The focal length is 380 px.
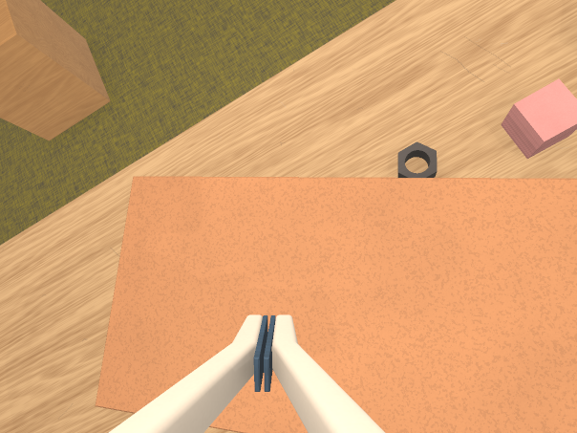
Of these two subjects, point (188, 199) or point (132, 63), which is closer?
point (188, 199)

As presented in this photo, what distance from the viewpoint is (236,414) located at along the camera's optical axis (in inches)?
7.39

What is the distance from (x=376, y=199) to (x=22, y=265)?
329 mm

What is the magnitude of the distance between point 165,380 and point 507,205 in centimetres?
19.0

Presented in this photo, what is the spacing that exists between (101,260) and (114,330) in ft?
0.44

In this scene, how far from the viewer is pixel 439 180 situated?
0.613 ft

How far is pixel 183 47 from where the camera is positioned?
142.7 centimetres

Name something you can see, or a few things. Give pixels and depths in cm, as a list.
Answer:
- box [370,301]: 18.3 cm
- block [544,119]: 23.6 cm
- nut [418,153]: 27.3 cm

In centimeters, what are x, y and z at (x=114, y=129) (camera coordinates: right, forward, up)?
(-64.2, 142.8, 32.0)

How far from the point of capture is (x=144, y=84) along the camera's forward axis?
4.713ft

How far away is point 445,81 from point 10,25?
4.253 feet

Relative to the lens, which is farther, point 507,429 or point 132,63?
point 132,63

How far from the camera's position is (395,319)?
0.586ft

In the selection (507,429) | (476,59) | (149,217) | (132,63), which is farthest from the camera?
(132,63)

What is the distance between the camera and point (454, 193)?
0.18 meters

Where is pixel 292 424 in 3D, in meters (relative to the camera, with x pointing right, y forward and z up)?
(0.002, 0.180, -0.098)

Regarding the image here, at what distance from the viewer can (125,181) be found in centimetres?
34.1

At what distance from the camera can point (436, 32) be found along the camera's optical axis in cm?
29.7
